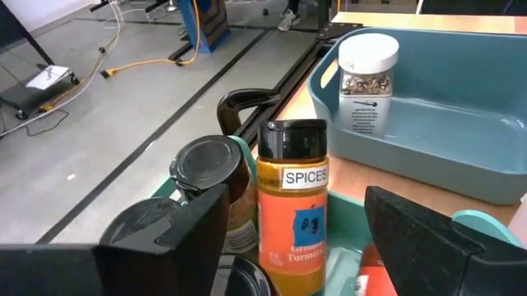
Operator: Looking at the picture, what's the actual width of the black lid located at column 293, row 141 (cm)? Round it.
Robot: 2 centimeters.
Operator: Can you tell how far the black lid located at column 293, row 141 is from the camera (cm)? Round it.
Robot: 16 centimeters.
Operator: Give an estimate of the overall length of the black lid located at column 293, row 141. I need it in cm. Round it.
Robot: 4 centimeters.
Operator: Find the distance between the white-lidded jar located at column 368, row 74 and the black lid located at column 293, row 141. I need it in cm. Round it.
Robot: 10 centimeters.
